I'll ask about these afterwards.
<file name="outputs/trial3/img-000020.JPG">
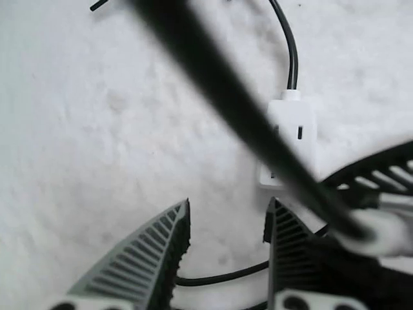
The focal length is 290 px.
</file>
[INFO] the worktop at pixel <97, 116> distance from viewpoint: 211 mm
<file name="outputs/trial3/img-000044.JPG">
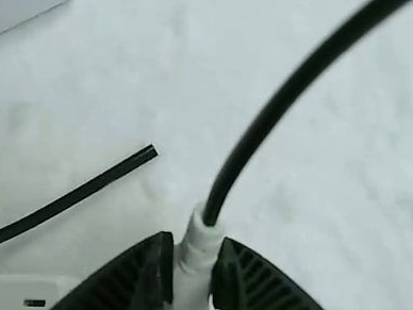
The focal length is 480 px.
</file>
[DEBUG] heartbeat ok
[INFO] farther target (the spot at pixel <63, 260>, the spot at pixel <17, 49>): the spot at pixel <17, 49>
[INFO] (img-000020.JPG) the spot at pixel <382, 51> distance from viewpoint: 165 mm
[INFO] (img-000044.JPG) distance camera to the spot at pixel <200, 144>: 178 mm
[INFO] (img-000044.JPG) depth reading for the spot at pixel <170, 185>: 175 mm
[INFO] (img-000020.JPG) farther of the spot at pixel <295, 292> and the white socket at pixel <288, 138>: the white socket at pixel <288, 138>
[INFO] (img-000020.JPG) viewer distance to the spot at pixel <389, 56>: 164 mm
